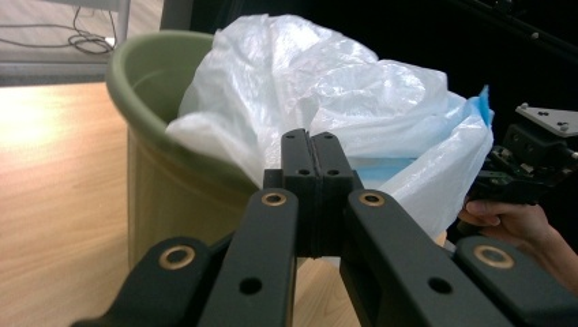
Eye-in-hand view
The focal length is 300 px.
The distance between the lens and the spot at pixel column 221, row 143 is 13cm.
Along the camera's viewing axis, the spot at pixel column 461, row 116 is 15cm out.
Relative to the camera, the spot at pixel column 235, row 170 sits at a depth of 14cm.
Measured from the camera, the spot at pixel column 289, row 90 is 14cm away.
